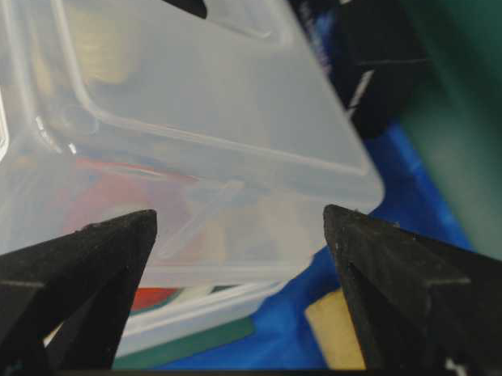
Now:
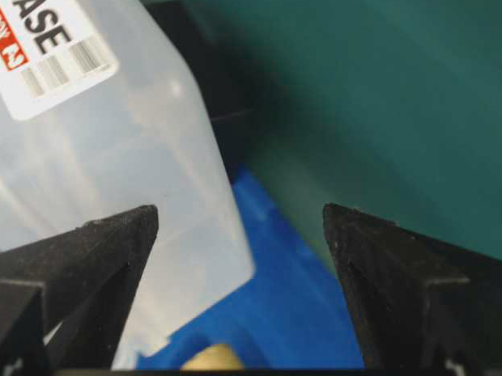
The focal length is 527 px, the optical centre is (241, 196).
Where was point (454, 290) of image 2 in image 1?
on the gripper
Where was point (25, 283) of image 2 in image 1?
on the gripper
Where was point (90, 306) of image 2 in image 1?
on the gripper
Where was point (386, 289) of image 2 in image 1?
on the gripper
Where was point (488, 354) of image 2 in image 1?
on the gripper
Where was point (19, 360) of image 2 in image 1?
on the gripper
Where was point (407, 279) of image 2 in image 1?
on the gripper
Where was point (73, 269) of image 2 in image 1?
on the gripper
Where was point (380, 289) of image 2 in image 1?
on the gripper
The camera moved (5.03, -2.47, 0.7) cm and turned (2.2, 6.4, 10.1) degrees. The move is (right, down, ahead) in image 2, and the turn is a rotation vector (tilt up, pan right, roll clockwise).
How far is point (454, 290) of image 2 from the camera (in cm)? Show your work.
Same point in image 1: it moves with the camera, so can't triangulate
Depth ≈ 8.5 cm
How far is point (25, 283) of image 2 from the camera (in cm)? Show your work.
Same point in image 1: it moves with the camera, so can't triangulate
Depth ≈ 8.8 cm
